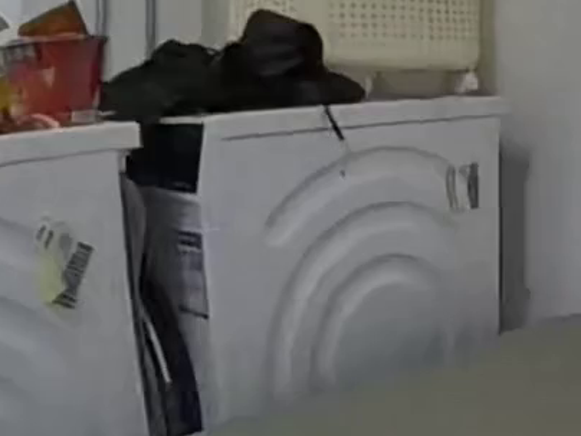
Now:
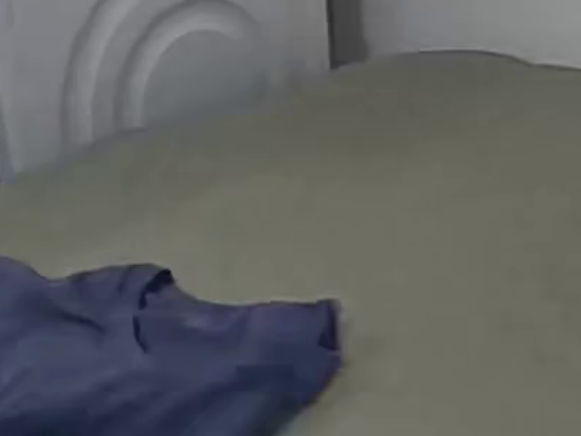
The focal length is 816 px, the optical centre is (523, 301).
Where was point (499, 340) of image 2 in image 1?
out of view
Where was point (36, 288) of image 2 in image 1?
out of view
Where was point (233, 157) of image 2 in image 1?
[441, 430]
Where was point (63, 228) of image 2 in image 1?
out of view
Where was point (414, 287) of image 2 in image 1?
out of view
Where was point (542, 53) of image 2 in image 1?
out of view
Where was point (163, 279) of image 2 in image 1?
out of view
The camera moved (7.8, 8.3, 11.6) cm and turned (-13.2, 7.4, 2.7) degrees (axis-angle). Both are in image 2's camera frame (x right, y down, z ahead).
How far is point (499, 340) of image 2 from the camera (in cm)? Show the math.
Match in image 1: out of view, so can't triangulate
Estimated depth ≈ 45.2 cm
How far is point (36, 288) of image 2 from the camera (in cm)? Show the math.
Match in image 1: out of view, so can't triangulate
Estimated depth ≈ 48.4 cm
